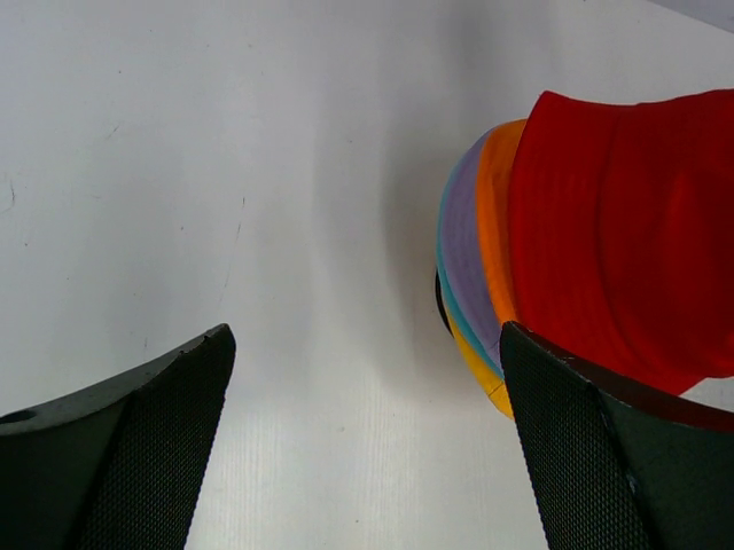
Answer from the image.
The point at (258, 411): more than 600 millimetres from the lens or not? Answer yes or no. No.
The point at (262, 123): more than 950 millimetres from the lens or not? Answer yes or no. No.
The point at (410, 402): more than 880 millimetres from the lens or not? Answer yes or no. No.
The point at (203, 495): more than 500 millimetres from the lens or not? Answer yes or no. No.
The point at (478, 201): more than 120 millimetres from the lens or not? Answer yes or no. Yes.
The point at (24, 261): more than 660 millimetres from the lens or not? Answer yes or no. No.
